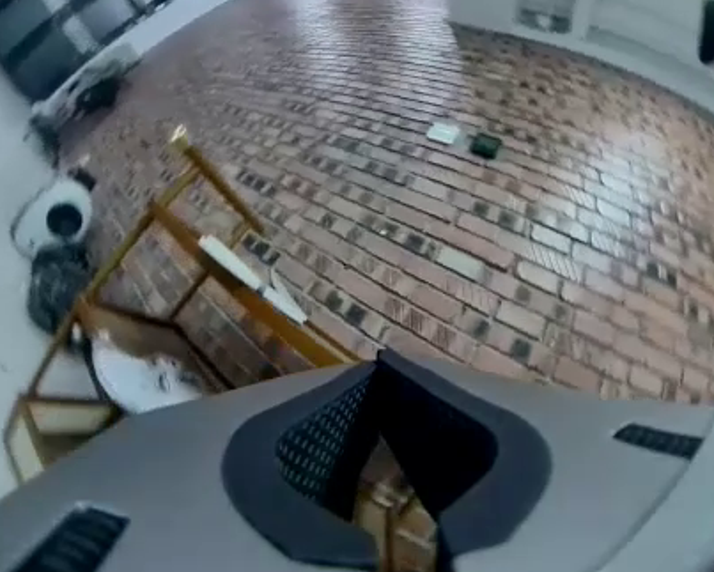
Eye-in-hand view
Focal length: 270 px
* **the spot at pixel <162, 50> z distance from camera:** 93 in
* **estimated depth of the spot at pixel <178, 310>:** 23 in
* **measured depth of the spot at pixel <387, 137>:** 33 in
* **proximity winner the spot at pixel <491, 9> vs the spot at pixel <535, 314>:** The spot at pixel <535, 314>
